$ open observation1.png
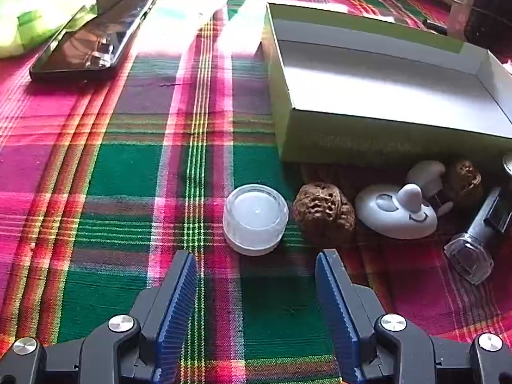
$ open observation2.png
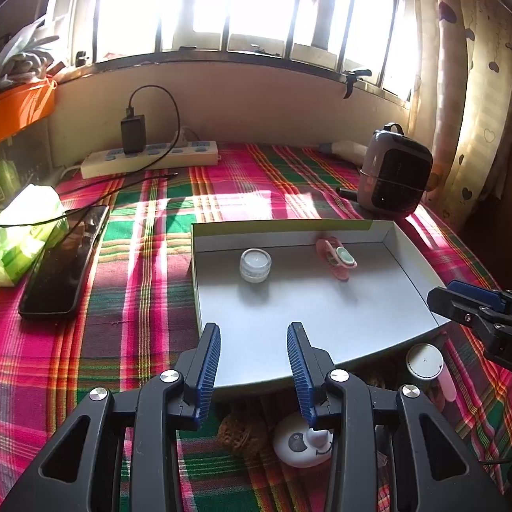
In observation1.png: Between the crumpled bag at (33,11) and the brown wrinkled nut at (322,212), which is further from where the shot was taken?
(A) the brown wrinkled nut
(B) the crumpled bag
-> B
